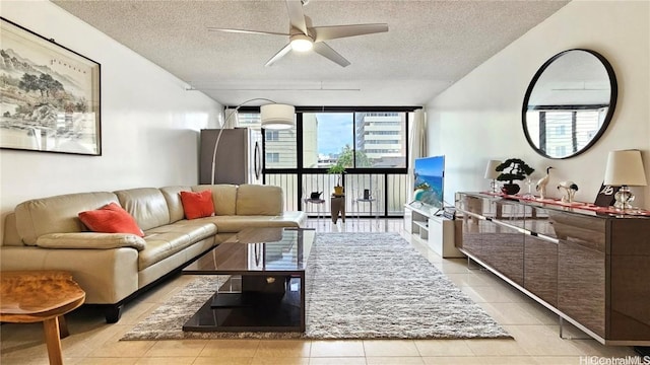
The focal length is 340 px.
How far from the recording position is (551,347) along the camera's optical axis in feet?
6.79

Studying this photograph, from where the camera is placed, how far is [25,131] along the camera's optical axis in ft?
8.52

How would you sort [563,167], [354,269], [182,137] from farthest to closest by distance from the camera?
1. [182,137]
2. [354,269]
3. [563,167]

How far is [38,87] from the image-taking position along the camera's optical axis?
2.70 metres

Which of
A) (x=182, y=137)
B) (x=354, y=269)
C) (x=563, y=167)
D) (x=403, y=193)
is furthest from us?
(x=403, y=193)

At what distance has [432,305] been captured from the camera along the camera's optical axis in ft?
8.68

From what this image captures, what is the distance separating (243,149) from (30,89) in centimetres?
343

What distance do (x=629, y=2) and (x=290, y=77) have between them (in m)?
3.71

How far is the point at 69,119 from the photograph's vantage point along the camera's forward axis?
9.96 feet

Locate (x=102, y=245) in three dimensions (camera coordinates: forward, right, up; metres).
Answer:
(2.37, -1.54, -0.44)

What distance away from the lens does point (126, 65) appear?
387 cm

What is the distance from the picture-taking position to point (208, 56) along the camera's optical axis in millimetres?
4105

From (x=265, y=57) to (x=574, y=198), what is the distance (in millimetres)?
3434

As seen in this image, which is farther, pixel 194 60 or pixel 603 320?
pixel 194 60

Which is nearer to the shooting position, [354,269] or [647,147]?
[647,147]

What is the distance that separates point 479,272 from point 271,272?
7.96ft

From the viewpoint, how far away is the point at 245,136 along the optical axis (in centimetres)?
598

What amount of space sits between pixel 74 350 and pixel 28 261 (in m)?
0.73

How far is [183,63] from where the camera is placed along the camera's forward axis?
440 cm

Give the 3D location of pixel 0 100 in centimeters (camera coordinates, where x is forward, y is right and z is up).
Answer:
(241, -228, 57)

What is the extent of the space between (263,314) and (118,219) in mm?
1539

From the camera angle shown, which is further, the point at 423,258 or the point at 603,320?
the point at 423,258

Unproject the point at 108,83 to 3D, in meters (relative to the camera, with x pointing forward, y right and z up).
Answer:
(3.56, -2.25, 1.03)
